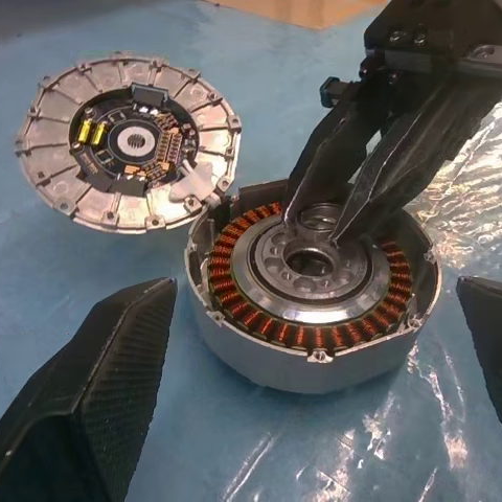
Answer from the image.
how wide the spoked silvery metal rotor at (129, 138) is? A grasp on the spoked silvery metal rotor at (129, 138) requires a jaw opening of about 8.5 centimetres.
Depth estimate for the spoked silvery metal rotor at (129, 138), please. The spoked silvery metal rotor at (129, 138) has a depth from the camera of 17.6 centimetres.
